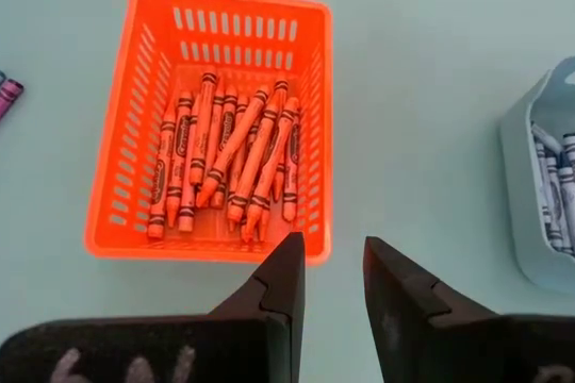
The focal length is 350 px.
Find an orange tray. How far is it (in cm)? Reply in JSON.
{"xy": [129, 138], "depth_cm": 18.4}
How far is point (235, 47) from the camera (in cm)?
23.0
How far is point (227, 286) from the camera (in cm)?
21.1
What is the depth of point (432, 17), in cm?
28.3
